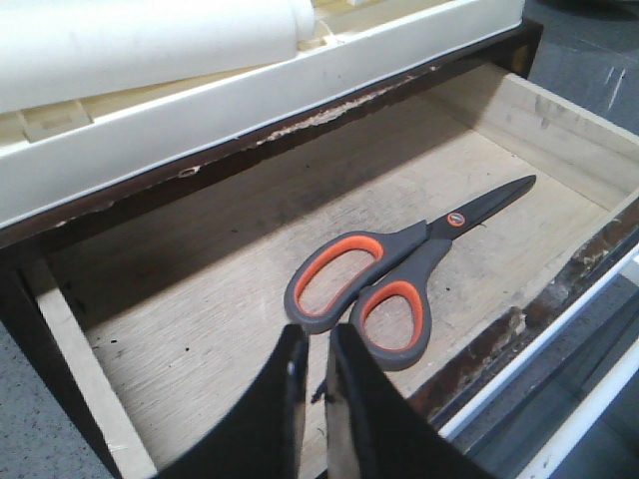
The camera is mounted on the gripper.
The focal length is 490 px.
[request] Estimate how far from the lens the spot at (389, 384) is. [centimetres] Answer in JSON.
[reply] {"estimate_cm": 8.6}
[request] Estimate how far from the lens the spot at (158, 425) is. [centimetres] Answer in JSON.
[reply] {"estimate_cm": 21.2}
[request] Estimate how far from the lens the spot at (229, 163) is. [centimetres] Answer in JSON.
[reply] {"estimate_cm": 21.1}
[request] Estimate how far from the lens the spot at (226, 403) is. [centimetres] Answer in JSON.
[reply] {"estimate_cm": 22.1}
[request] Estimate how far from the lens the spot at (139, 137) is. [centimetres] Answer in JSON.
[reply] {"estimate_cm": 18.8}
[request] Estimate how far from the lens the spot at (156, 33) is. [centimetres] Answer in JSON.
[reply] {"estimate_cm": 17.3}
